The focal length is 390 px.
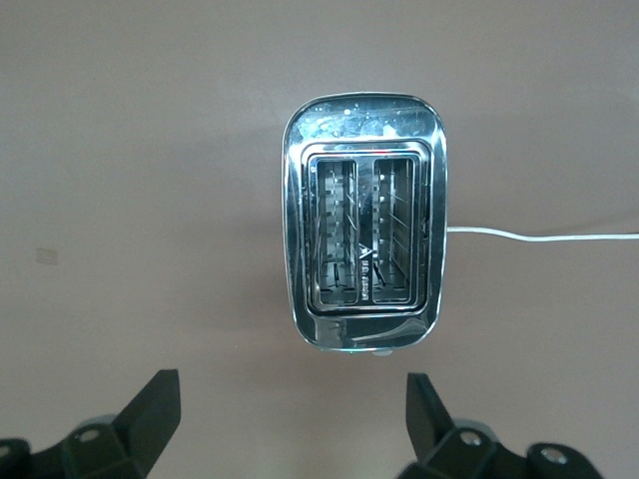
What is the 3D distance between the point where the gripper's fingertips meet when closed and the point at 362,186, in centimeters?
22.7

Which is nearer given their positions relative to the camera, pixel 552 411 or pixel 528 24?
pixel 528 24

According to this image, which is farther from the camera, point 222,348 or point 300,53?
point 222,348

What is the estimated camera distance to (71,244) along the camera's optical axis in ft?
1.814

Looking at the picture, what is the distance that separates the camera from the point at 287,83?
1.678ft

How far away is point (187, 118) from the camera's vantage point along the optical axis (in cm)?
52.0

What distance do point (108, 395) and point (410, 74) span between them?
25.79 inches

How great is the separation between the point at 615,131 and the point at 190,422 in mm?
759

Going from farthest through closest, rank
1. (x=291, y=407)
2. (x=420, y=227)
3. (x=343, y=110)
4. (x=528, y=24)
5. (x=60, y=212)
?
1. (x=291, y=407)
2. (x=60, y=212)
3. (x=528, y=24)
4. (x=420, y=227)
5. (x=343, y=110)

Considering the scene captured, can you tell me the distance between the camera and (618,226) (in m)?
0.550

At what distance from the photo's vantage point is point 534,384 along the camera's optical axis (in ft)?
1.971

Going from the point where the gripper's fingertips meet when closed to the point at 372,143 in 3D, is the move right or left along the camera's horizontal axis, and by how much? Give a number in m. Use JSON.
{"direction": "right", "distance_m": 0.056}

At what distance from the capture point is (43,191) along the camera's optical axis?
538 mm

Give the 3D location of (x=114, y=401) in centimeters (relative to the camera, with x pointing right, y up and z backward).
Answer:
(-32.7, -25.3, -60.3)

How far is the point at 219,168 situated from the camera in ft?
1.750

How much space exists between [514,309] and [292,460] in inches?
16.79

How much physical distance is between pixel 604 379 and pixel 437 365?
0.265 metres

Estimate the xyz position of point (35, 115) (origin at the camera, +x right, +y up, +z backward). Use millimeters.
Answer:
(-388, 171, -518)

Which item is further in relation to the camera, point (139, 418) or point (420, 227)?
point (420, 227)

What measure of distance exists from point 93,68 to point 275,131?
0.253 meters

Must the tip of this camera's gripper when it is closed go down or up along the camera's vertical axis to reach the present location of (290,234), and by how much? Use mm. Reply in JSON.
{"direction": "up", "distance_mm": 66}

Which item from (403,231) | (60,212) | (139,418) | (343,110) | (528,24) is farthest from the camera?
(60,212)

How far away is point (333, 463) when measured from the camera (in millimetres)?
628

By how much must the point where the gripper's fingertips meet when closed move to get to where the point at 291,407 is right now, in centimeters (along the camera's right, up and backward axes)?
(-3.8, -20.3, -44.4)

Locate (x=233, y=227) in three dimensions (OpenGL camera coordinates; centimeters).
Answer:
(-12.6, 2.0, -55.0)

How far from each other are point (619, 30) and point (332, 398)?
64.8cm

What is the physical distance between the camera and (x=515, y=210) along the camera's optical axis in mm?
546
